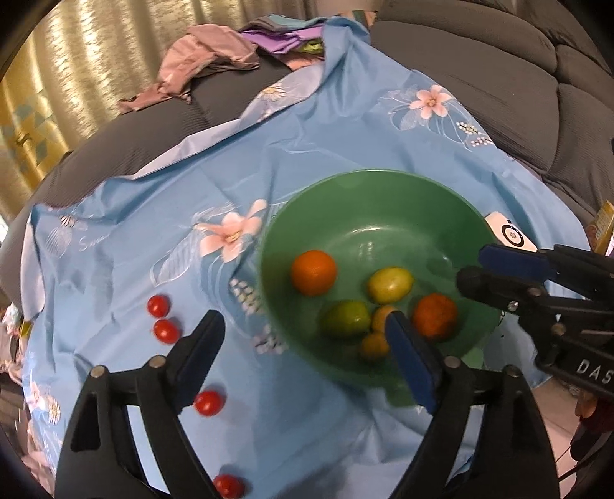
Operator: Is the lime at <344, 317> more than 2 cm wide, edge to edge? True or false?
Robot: true
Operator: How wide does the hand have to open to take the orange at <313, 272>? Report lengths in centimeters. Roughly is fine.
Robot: roughly 4 cm
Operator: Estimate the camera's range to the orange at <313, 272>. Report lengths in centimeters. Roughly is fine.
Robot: roughly 21 cm
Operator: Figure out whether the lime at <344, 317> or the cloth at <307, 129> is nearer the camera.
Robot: the lime
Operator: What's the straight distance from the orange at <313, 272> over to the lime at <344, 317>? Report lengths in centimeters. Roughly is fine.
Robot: roughly 5 cm
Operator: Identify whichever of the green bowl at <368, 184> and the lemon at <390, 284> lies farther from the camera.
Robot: the green bowl
